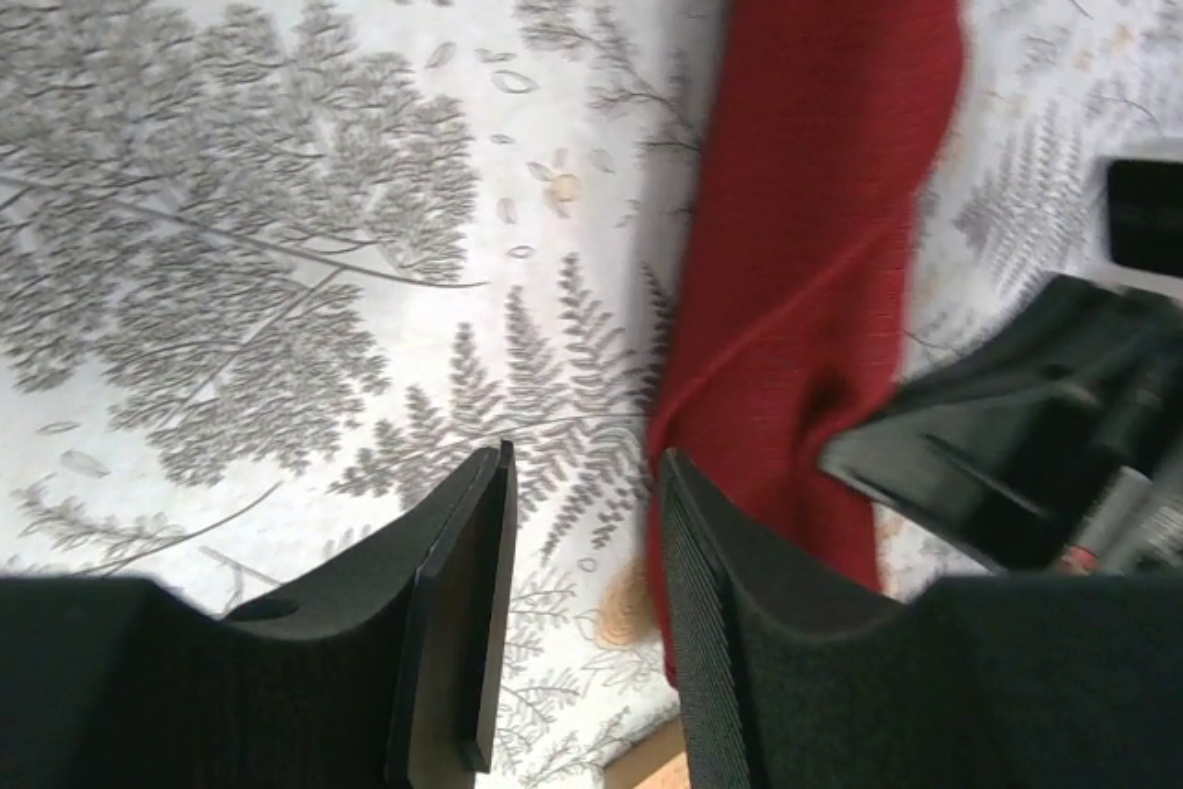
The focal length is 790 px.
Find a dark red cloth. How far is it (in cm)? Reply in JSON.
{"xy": [839, 81], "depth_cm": 20.5}
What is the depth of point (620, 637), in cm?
29.5
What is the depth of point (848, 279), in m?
0.220
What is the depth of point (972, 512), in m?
0.258
